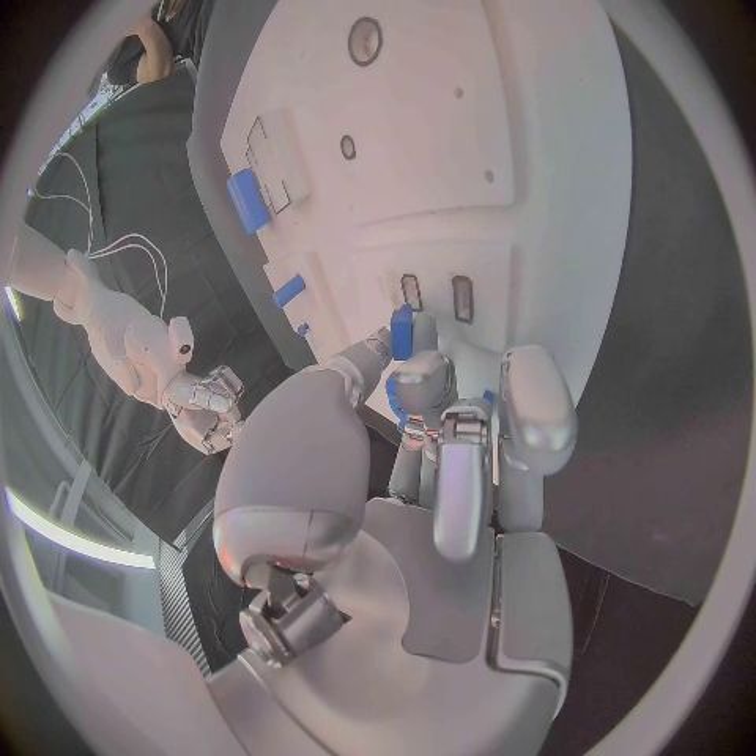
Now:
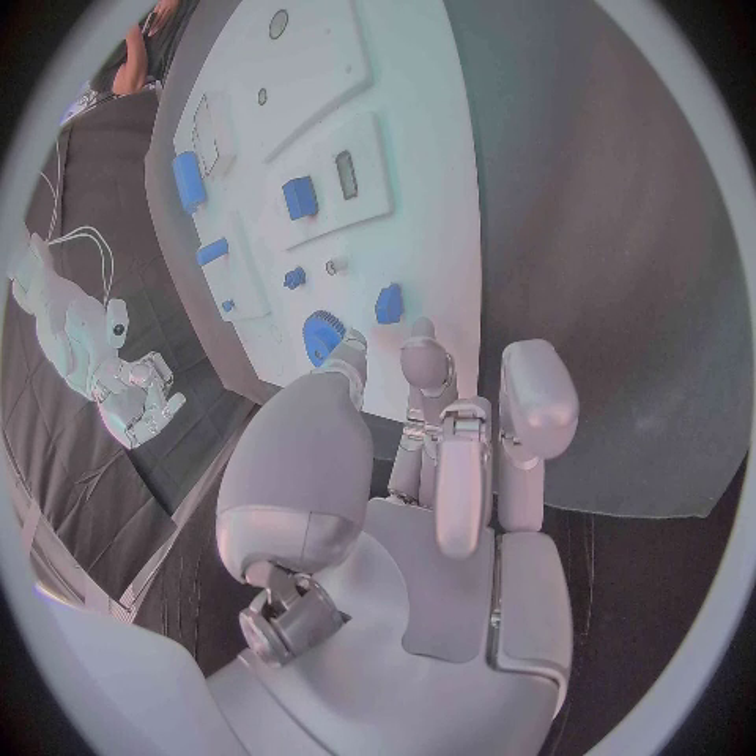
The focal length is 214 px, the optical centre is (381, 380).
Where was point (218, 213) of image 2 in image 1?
[288, 241]
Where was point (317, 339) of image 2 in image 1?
[405, 405]
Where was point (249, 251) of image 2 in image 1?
[330, 294]
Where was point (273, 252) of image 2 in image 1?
[360, 309]
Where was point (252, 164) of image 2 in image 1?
[335, 217]
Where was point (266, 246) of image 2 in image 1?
[352, 300]
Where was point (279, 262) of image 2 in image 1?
[367, 320]
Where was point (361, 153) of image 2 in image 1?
[487, 290]
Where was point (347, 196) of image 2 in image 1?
[462, 319]
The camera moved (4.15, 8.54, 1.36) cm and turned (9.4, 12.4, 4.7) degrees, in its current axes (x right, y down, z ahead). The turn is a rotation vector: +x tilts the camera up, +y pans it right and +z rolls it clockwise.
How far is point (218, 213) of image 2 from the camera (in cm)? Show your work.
Match in image 1: (288, 241)
Lens distortion: too large to triangulate
Estimated depth ≈ 19.5 cm
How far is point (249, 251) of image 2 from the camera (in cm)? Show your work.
Match in image 1: (330, 294)
Lens distortion: too large to triangulate
Estimated depth ≈ 19.9 cm
